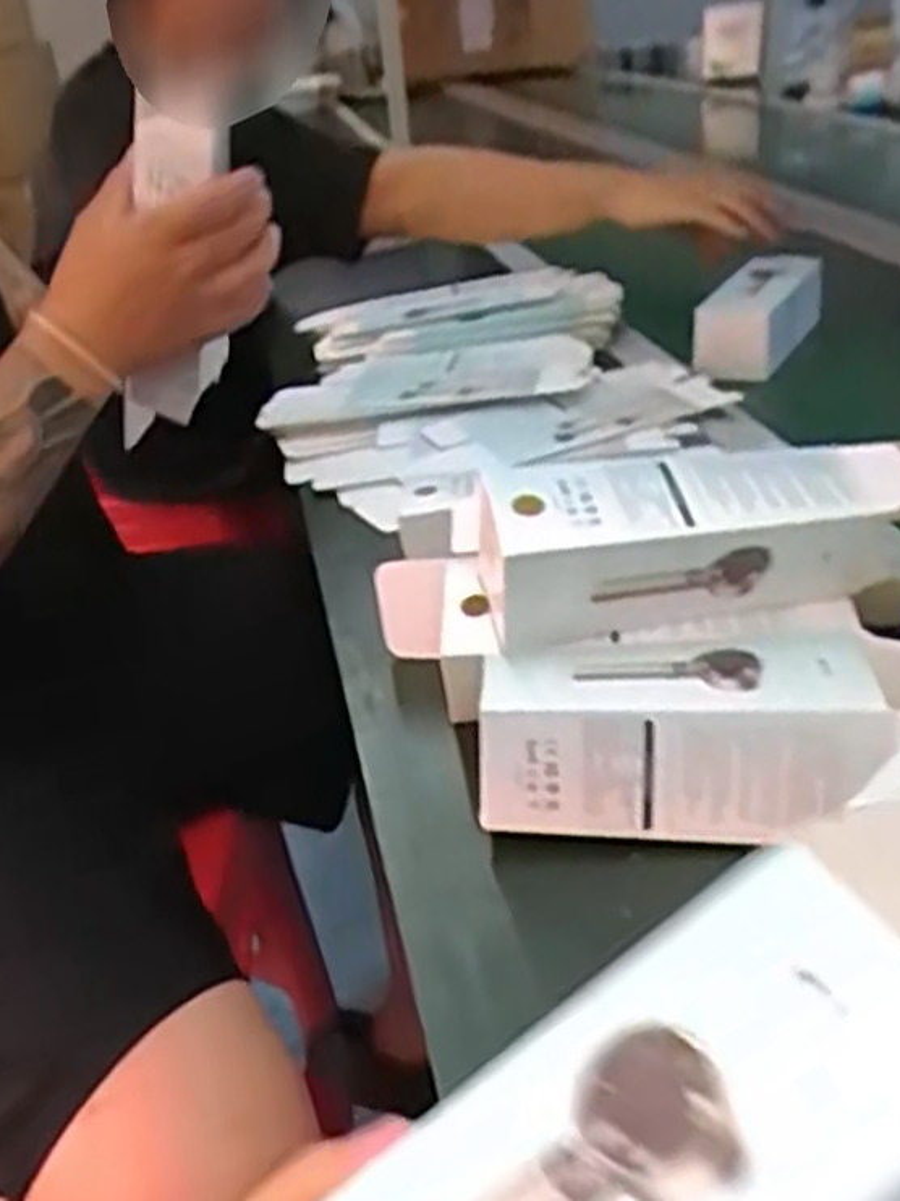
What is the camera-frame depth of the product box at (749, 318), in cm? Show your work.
Edges: (693, 316), (820, 316)
Actual size across the line of sight: about 11.3 cm
Apparent size = 820 - 693 = 127 px
Focal length: about 1130 px
Distance = focal length * actual size / apparent size = 1130 * 11.3 / 127 = 100.5 cm
